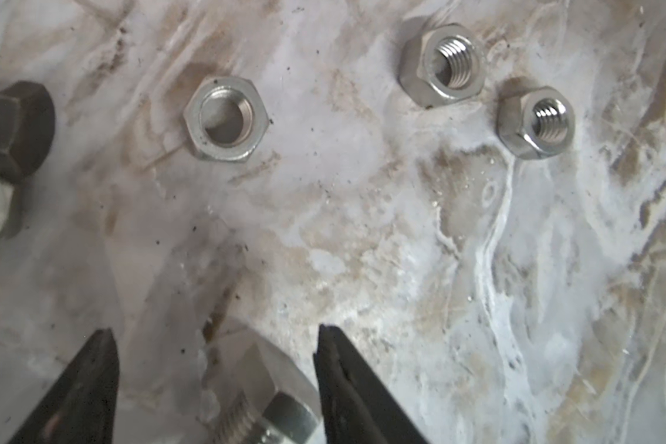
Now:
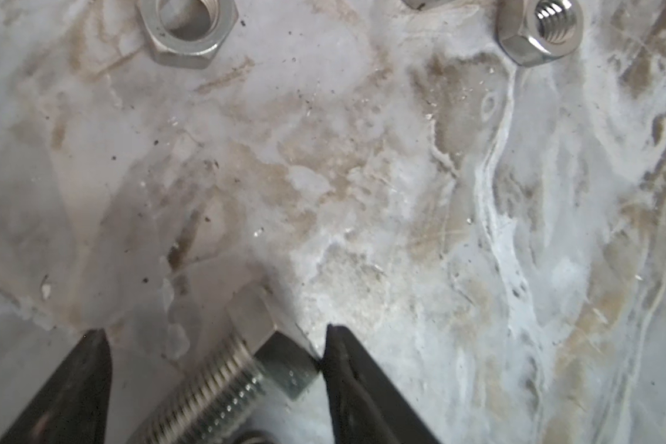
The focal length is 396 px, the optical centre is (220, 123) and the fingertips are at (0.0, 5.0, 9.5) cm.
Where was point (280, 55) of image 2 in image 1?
[303, 149]
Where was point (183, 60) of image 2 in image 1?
[220, 160]
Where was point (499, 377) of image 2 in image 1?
[495, 442]
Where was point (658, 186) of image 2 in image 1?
[644, 266]
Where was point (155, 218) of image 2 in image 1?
[192, 295]
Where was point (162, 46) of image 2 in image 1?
[204, 151]
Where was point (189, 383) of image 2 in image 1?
[214, 438]
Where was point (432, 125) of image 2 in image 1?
[437, 212]
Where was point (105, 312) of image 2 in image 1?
[147, 379]
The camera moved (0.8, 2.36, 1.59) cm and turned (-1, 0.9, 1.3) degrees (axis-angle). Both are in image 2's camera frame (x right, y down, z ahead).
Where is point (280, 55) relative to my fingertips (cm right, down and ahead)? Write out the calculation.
Same point in image 1: (303, 149)
Lens distortion: small, but non-square pixels can throw off triangulation
Depth by eye: about 11.4 cm
Right of the camera: about 1.7 cm
Down from the camera: about -1.8 cm
Offset = (right, down, depth) - fingertips = (1.7, -1.8, 11.4) - (0.0, 5.0, 9.5) = (1.7, -6.8, 1.9) cm
Would closing now pinch that exact spot? no
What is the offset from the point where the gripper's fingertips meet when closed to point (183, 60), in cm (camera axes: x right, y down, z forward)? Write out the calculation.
Same point in image 1: (220, 160)
Lens distortion: small
Corrected for the turn = (220, 160) rotated by (1, -0.9, -1.3) degrees = (215, 153)
Parallax in y = 153 - 60 = 93 px
Pixels from centre = 153 - 123 = 30 px
Depth = (focal length * move down - pixels from centre * move ahead) / parallax = (396 * 2.36 - 30 * 1.59) / 93 = (934.56 - 47.7) / 93 = 886.86 / 93 = 9.5 cm
Right of the camera = (x - centre x) * depth / focal length = (183 - 220) * 9.5 / 396 = -0.9 cm
Down from the camera = (y - centre y) * depth / focal length = (60 - 123) * 9.5 / 396 = -1.5 cm
Offset = (right, down, depth) - fingertips = (-0.9, -1.5, 9.5) - (0.0, 5.0, 9.5) = (-0.9, -6.5, 0.0) cm
Would closing now pinch that exact spot? no
